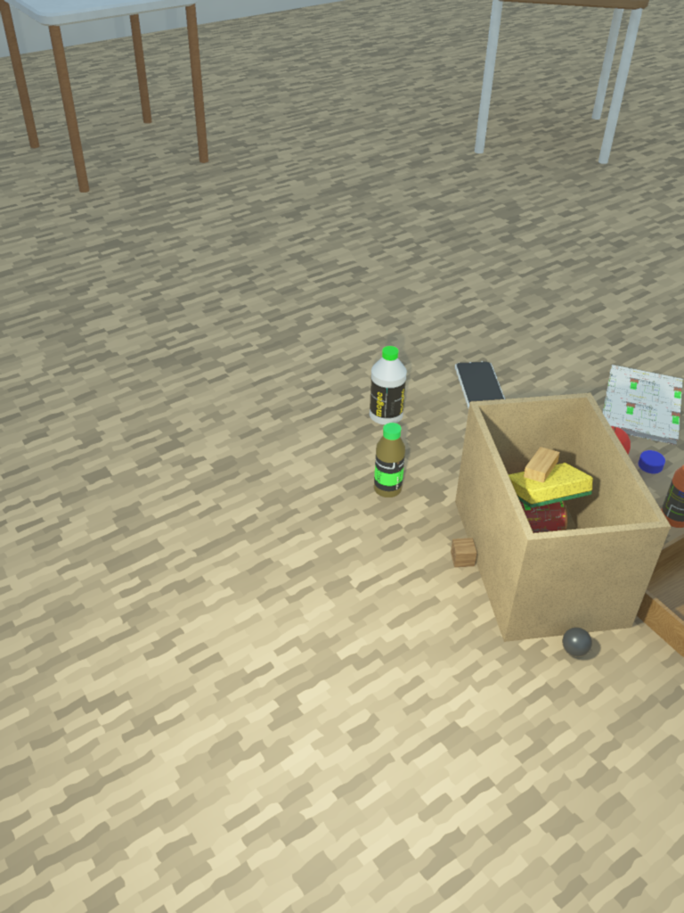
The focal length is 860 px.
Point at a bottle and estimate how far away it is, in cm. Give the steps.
Pixel: (387, 388)
Edges: (370, 384), (404, 386)
Span in the image = sqrt((404 - 370)^2 + (386 - 384)^2) = 34 px
Actual span: about 6.3 cm
Distance from the camera = focal length * actual span / span in the image = 860 * 6.3 / 34 = 159.4 cm
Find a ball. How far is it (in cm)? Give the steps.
Pixel: (577, 642)
Edges: (562, 642), (591, 642)
Span in the image = 591 - 562 = 29 px
Actual span: about 4.1 cm
Distance from the camera = focal length * actual span / span in the image = 860 * 4.1 / 29 = 121.6 cm
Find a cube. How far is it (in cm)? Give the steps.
Pixel: (463, 552)
Edges: (462, 539), (464, 566)
Span in the image = sqrt((464 - 462)^2 + (566 - 539)^2) = 27 px
Actual span: about 4.4 cm
Distance from the camera = focal length * actual span / span in the image = 860 * 4.4 / 27 = 140.1 cm
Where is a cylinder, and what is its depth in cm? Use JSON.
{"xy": [651, 462], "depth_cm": 156.1}
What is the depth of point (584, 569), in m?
1.194
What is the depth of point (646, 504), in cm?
120.2
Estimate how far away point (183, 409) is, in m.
1.684
